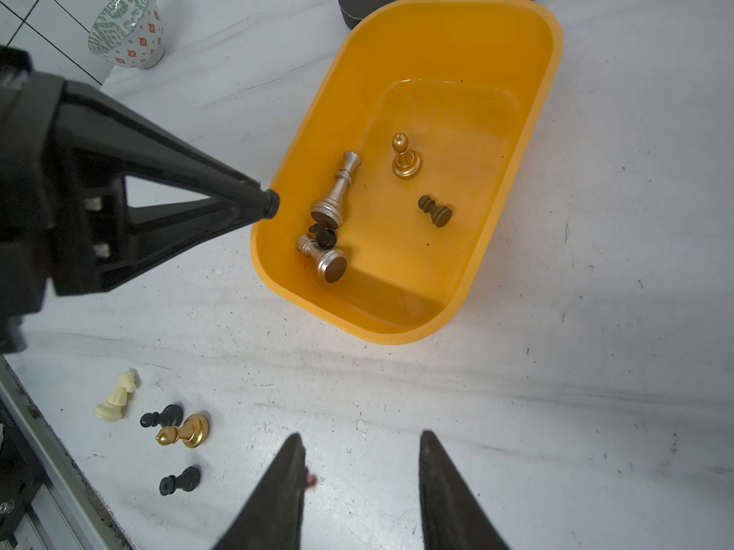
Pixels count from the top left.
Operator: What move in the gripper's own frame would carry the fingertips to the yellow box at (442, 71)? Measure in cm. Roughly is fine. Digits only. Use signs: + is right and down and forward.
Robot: (7, -12, 26)
